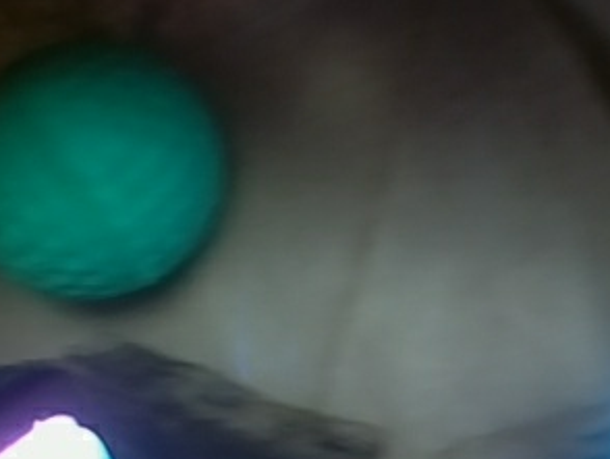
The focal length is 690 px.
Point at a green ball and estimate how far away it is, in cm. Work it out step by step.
Location: (90, 163)
Opposite edges: (90, 44), (90, 298)
Apparent size = 298 - 44 = 254 px
True size ≈ 3.7 cm
Depth = focal length × true size / apparent size = 690 × 3.7 / 254 = 10.1 cm
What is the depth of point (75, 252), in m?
0.094
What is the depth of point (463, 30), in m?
0.123
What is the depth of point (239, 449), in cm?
10.3
